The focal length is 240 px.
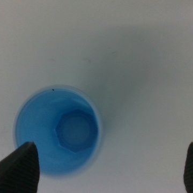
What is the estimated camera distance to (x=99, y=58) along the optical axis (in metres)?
0.274

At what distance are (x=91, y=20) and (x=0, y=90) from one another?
134mm

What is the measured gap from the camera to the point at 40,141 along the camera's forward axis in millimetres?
232

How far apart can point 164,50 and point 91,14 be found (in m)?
0.094

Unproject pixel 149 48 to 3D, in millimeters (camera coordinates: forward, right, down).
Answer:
(270, 59, -53)

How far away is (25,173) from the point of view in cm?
10.1

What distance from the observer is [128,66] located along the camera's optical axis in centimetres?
26.9

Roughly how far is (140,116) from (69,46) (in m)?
0.113

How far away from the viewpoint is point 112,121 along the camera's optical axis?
0.262 meters

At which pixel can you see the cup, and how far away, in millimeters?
(57,131), 264 millimeters

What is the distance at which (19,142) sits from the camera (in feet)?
0.633

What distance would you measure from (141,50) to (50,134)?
0.136m

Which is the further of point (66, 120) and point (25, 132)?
point (66, 120)

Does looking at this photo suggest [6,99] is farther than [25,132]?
Yes

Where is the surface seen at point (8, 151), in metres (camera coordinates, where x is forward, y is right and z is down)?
(0.267, -0.097, 0.061)

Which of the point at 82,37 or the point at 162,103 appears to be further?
the point at 82,37

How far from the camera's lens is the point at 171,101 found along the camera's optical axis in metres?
0.259

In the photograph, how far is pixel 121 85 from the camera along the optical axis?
0.876ft
